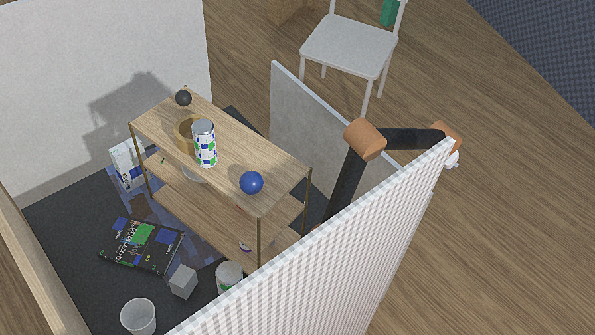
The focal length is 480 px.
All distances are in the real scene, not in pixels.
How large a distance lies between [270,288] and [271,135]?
137.6 cm

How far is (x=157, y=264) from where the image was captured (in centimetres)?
141.3

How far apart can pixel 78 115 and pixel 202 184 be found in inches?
22.65

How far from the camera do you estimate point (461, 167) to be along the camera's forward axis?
2.686 m

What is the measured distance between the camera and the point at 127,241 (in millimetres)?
1453

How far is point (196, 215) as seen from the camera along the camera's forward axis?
1535mm

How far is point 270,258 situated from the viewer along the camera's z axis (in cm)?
145.4

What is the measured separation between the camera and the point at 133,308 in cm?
128.2

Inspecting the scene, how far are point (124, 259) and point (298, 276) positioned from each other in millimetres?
700

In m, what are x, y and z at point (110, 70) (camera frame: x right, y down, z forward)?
(-0.625, -0.325, 1.612)

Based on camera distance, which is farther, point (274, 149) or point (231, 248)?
point (231, 248)

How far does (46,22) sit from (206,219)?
2.407 ft

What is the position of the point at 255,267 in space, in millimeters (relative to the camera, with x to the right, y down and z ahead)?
(-125, 297, 1433)

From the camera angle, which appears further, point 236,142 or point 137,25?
point 137,25

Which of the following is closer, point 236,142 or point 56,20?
point 236,142

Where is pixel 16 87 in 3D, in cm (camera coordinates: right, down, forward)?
(-83.6, -23.8, 143.3)

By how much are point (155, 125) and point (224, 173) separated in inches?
10.13

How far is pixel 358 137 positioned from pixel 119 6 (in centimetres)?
89.8

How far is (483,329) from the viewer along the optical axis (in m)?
2.105

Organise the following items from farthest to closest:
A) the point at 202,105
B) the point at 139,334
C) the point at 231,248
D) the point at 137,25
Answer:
the point at 137,25, the point at 231,248, the point at 202,105, the point at 139,334

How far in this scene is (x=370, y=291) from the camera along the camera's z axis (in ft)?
4.895

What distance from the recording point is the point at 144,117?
1.323m

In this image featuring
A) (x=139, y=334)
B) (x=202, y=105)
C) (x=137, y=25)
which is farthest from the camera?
(x=137, y=25)
